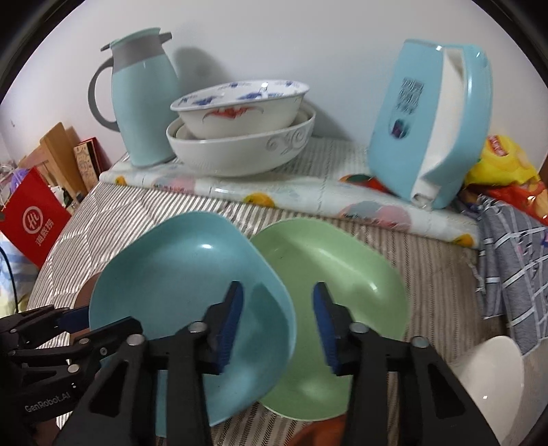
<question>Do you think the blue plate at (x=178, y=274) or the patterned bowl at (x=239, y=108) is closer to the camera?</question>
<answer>blue plate</answer>
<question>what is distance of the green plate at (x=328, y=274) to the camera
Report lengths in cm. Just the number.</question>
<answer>18.3</answer>
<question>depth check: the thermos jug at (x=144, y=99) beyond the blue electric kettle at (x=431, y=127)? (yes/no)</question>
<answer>Yes</answer>
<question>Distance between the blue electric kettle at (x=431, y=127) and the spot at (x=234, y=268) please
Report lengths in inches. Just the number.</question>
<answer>8.8</answer>
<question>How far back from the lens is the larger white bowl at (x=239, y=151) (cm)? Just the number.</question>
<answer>18.8</answer>
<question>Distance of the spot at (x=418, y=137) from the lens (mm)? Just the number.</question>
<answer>167</answer>
